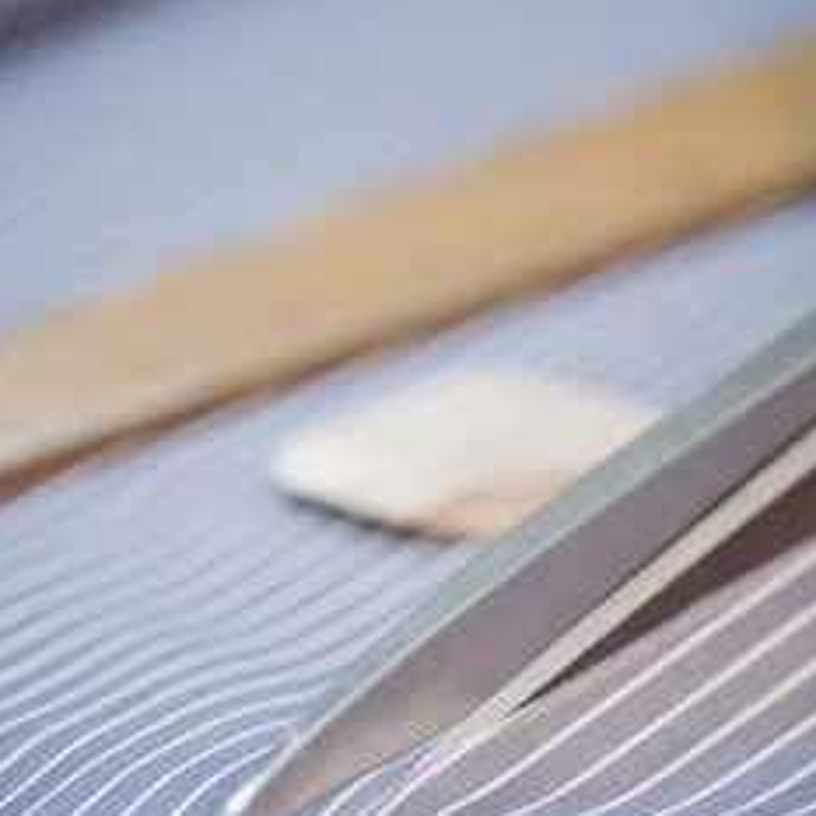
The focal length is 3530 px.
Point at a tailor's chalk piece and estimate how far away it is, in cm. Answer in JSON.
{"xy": [457, 450], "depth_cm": 43.0}
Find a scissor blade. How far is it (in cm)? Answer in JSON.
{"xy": [600, 534], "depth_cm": 37.5}
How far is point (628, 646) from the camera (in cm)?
38.9
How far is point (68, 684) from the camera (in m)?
0.397
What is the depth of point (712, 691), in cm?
39.1
